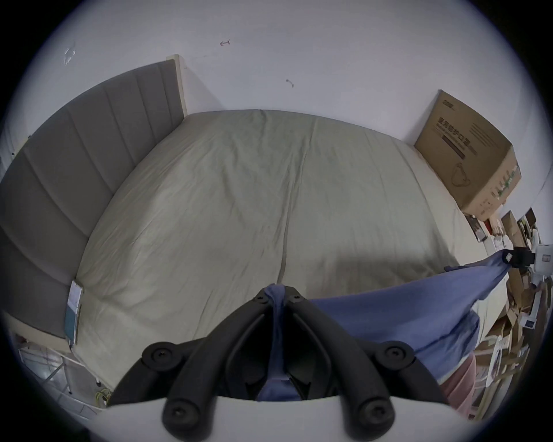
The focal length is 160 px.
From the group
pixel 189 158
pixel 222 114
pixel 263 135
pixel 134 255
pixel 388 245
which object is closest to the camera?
pixel 134 255

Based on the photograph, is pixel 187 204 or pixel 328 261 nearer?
pixel 328 261

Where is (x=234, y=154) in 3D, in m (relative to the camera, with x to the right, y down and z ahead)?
(-0.129, -0.207, 0.463)

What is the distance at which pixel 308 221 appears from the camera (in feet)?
1.110

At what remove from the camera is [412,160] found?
628mm

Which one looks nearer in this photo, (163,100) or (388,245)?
(388,245)

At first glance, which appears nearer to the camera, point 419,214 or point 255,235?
point 255,235

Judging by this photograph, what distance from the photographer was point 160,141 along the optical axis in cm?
54.2

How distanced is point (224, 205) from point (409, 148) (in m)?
1.118

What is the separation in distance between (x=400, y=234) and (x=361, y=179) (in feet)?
0.660

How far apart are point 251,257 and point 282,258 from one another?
0.054m

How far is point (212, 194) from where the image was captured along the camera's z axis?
362 mm

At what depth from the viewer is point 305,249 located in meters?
0.301

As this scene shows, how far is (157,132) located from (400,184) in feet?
3.223

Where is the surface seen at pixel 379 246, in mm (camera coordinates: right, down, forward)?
(229, 54, 317)

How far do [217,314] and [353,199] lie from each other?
0.393 m

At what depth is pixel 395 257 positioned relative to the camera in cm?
30.2

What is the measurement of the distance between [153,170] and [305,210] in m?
0.479

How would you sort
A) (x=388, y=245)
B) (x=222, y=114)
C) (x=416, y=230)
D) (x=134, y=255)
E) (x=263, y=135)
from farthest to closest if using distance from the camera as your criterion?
(x=222, y=114)
(x=263, y=135)
(x=416, y=230)
(x=388, y=245)
(x=134, y=255)

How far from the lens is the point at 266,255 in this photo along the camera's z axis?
0.288m

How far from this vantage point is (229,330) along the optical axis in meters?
0.062

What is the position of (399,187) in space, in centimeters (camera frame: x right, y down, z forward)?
(42.4, -11.9, 45.7)

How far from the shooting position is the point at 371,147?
23.69 inches
